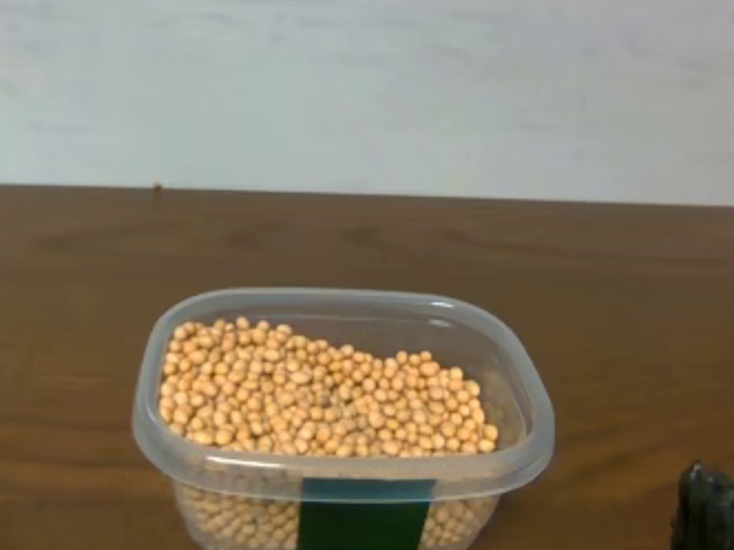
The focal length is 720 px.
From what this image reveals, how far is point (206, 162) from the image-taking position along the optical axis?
594mm

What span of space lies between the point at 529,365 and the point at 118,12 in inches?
16.20

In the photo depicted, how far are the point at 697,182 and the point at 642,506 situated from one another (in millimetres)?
422

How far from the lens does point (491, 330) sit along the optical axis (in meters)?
0.326

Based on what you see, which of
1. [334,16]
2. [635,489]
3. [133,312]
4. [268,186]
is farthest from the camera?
[268,186]

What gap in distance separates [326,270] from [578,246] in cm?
21.0

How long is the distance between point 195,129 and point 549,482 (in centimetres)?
39.2

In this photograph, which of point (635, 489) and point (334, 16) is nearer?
point (635, 489)

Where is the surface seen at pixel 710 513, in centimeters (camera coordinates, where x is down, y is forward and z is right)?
(2.8, 8.6, 4.0)

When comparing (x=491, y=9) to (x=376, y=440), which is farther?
(x=491, y=9)

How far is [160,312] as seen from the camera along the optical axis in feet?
1.429

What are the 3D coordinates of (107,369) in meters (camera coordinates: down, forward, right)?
(0.052, 0.381, -0.143)

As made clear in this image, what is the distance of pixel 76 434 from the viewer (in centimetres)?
33.5

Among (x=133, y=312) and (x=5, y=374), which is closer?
(x=5, y=374)

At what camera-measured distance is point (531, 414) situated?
0.281 metres

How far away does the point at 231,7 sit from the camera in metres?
0.541

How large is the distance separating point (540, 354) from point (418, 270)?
0.114 meters

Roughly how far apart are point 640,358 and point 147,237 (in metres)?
0.344

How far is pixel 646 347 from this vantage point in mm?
461

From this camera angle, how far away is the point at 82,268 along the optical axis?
1.546ft

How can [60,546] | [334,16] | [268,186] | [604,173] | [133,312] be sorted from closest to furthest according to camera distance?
1. [60,546]
2. [133,312]
3. [334,16]
4. [268,186]
5. [604,173]

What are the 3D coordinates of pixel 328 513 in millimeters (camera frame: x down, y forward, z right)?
(85, 254, -14)

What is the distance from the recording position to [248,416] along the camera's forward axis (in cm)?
26.9
